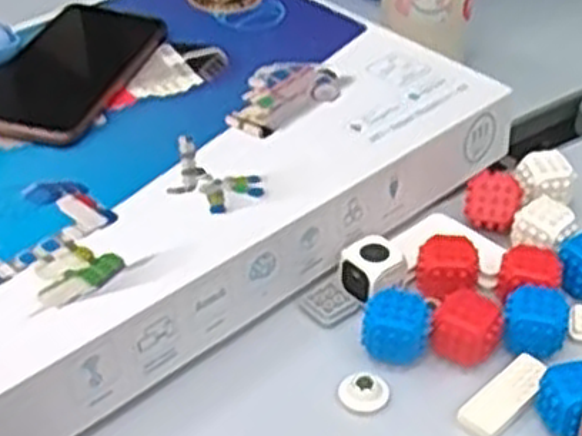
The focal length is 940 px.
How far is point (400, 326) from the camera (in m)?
0.52
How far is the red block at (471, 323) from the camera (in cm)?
53.7
